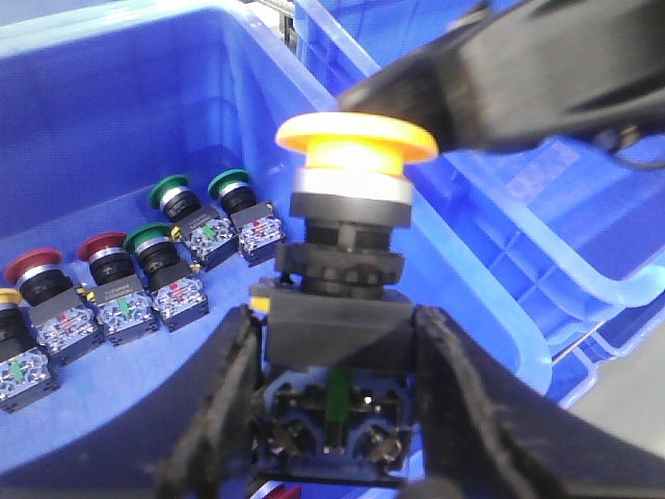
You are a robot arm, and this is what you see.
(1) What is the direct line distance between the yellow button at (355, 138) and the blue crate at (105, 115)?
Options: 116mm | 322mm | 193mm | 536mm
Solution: 322mm
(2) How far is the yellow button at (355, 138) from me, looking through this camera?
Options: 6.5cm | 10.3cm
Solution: 10.3cm
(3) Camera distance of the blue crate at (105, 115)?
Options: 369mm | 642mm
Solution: 369mm
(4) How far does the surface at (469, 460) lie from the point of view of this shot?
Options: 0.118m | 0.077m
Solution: 0.077m
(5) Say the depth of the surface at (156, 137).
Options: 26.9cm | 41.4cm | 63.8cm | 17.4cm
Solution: 41.4cm
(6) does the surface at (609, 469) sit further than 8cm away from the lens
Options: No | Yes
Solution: No
